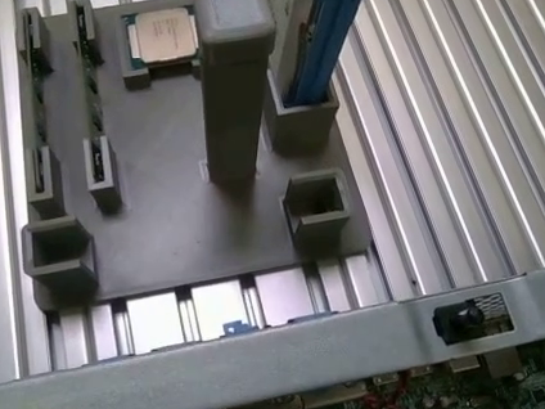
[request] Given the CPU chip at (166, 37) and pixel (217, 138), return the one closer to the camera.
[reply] Pixel (217, 138)
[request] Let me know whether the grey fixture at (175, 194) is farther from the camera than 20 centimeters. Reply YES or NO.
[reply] YES
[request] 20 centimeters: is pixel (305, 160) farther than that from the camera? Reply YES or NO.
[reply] YES
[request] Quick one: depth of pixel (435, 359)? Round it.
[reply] About 13 centimeters
